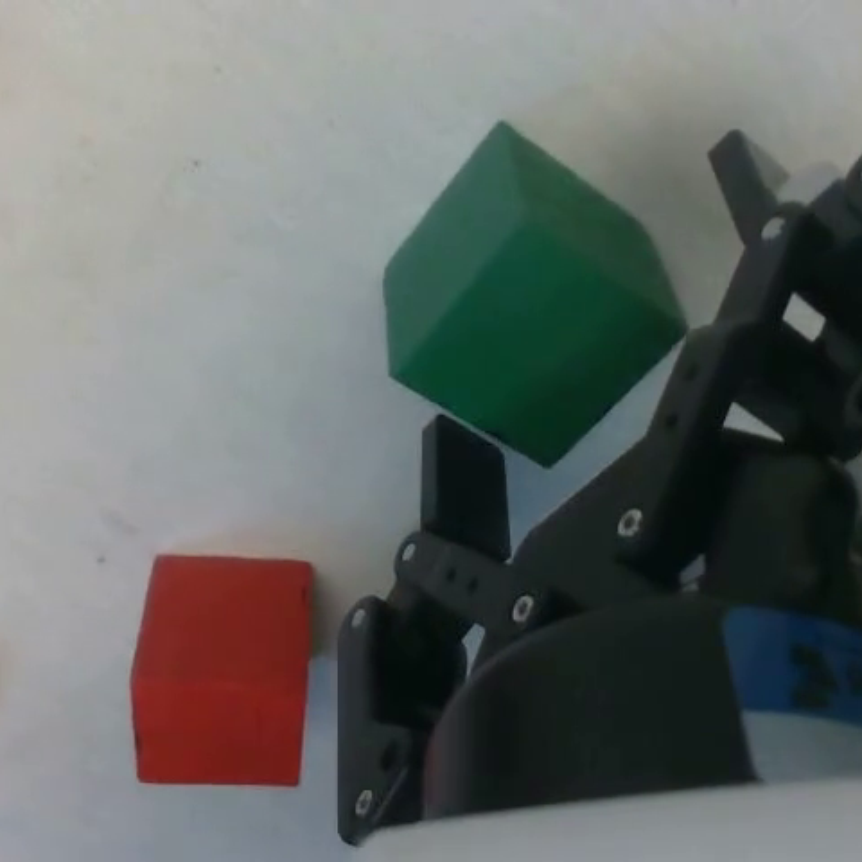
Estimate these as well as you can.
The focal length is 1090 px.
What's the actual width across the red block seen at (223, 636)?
About 47 mm.
